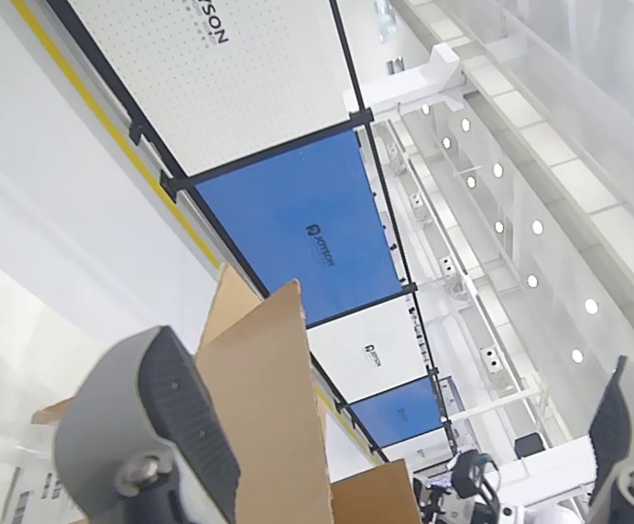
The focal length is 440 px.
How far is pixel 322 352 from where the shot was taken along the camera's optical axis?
3897mm

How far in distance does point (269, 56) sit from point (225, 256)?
1270mm

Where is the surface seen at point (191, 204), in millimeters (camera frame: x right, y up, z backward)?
(-731, 333, -2850)

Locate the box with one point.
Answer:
(279,444)

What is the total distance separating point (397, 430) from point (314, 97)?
4.15m

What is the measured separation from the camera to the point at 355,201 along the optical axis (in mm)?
2885

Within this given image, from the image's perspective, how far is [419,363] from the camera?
13.852 feet

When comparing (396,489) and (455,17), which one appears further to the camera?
(455,17)

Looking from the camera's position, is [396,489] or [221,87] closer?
[396,489]

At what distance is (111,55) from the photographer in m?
2.23

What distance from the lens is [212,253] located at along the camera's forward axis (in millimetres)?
2892

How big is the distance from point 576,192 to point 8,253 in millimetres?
9486

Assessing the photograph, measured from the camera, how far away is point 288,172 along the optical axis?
271.2 cm

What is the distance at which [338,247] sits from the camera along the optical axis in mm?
3126

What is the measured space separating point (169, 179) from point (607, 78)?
362.53 inches

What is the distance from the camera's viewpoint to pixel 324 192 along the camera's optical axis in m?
2.83

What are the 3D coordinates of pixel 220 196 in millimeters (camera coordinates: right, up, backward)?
(-551, 370, -2776)

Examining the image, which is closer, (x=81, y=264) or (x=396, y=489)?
(x=396, y=489)
